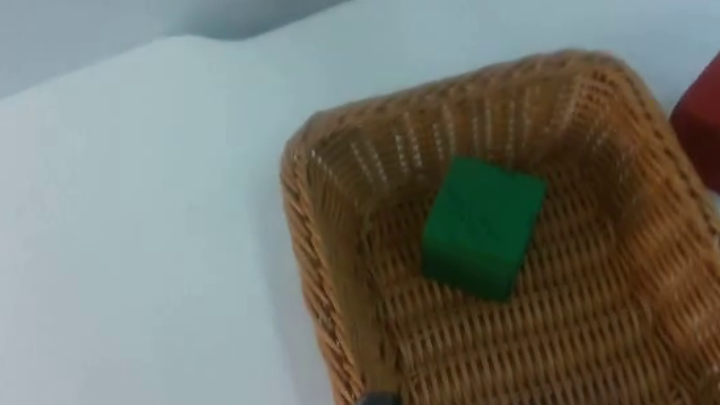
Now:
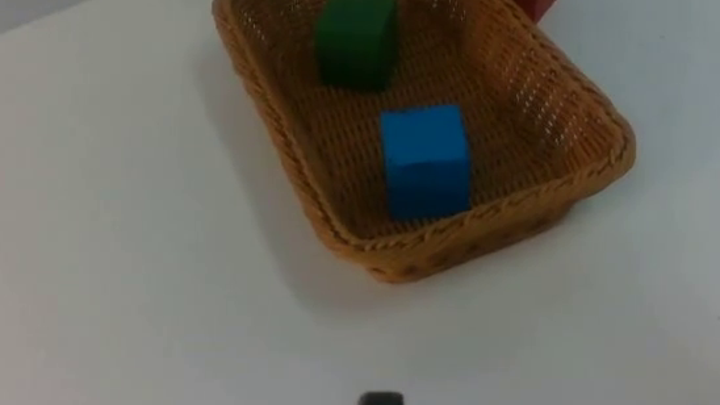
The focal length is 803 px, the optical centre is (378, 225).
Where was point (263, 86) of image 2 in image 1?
[342, 344]
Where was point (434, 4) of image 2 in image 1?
[591, 155]
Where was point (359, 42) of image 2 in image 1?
[484, 260]
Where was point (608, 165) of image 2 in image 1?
out of view
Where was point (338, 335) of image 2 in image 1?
out of view
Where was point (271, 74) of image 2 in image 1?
[353, 254]
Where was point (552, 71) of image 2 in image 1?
out of view
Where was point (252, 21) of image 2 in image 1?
[335, 174]
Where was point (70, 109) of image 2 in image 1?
[85, 252]
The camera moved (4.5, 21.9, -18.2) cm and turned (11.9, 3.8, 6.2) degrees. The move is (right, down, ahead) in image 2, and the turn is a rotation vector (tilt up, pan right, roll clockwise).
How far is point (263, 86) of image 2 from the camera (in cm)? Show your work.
Same point in image 1: (342, 344)
Lens distortion: small
Without the rotation = (342, 344) rotated by (-11.9, -3.8, -6.2) degrees = (308, 530)
Shift in y = 530 − 86 = 444 px
Pixels from centre = 530 − 225 = 305 px
Depth = (focal length × move down − pixels from centre × move ahead) / shift = (803 × 21.9 − 305 × (-18.2)) / 444 = (17585.7 − (-5551)) / 444 = 23136.7 / 444 = 52.1 cm
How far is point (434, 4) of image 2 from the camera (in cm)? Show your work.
Same point in image 1: (591, 155)
Lens distortion: small
Without the rotation = (591, 155) rotated by (-11.9, -3.8, -6.2) degrees = (535, 302)
Shift in y = 302 − 4 = 298 px
Pixels from centre = 302 − 225 = 77 px
Depth = (focal length × move down − pixels from centre × move ahead) / shift = (803 × 21.9 − 77 × (-18.2)) / 298 = (17585.7 − (-1401.4)) / 298 = 18987.1 / 298 = 63.7 cm
